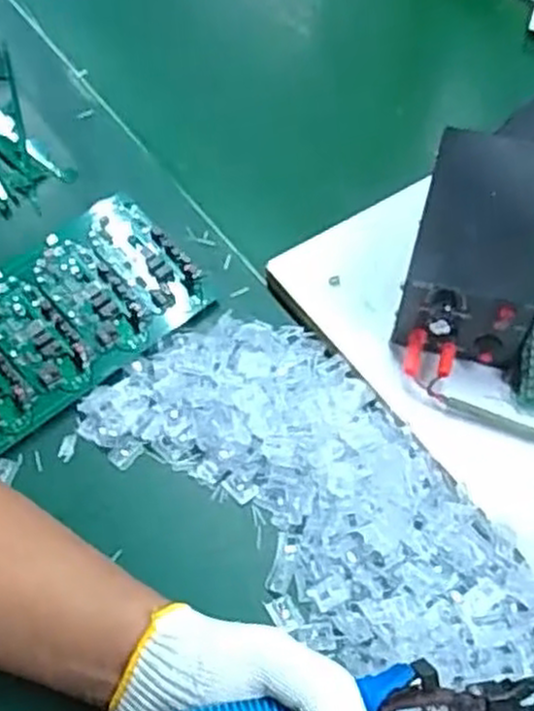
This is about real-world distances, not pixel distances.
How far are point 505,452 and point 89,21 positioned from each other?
2.148 feet

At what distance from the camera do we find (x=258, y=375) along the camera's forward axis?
0.51m

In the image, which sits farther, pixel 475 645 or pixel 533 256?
pixel 533 256

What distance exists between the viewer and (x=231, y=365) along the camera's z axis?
0.52m

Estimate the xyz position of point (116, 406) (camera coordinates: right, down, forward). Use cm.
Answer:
(-9.7, 3.4, 50.2)

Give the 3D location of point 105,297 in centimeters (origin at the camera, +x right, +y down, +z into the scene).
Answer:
(-11.0, -3.9, 53.6)

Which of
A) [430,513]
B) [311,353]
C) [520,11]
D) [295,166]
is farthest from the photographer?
[295,166]

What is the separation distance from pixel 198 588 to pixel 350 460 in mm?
120

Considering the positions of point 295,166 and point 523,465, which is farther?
point 295,166

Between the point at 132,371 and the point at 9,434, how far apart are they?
0.291 feet

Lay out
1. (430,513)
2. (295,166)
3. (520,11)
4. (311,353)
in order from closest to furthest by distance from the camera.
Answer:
(430,513) → (311,353) → (520,11) → (295,166)

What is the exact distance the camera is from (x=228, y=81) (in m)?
0.95

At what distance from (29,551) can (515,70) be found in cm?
63.5

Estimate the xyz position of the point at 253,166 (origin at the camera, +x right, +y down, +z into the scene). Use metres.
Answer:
(-0.016, -0.218, 0.942)

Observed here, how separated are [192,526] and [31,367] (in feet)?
0.50

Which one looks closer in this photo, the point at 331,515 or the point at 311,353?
the point at 331,515

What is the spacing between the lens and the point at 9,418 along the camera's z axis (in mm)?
494

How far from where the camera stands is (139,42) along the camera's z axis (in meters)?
0.91

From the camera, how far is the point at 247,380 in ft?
1.66

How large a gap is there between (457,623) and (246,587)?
121 millimetres

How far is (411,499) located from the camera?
1.533 feet

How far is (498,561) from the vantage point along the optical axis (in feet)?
1.45

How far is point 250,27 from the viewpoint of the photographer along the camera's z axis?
922mm
